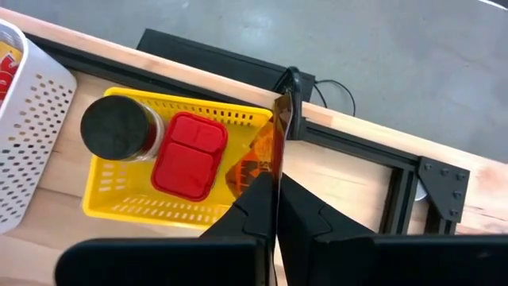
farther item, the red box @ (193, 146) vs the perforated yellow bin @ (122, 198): The perforated yellow bin
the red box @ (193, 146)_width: 4.7cm
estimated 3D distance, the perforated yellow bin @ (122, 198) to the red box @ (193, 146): 11.1cm
